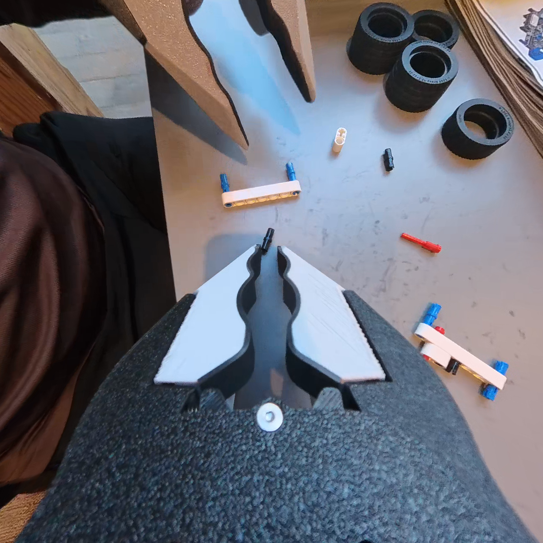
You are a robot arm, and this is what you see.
distance from camera to the spot at (281, 224)? Give it in millimetres. Just the number.
159

Find the distance between the spot at (281, 224) and the spot at (540, 58). Give it in millimetres. Just the number.
240

Which of these two is further from the camera: the spot at (308, 167), the spot at (110, 59)?
spot at (110, 59)

Depth to the spot at (276, 117), please. Give it in millimetres. Just the number.
179

What is the depth value of the spot at (352, 204)? Give it in millimetres. Just the number.
164

Depth to the spot at (540, 58), please. Give it in millimetres. Just the number.
176

What distance is the spot at (510, 176) from the camera at? Give it in millimetres. Just the number.
171

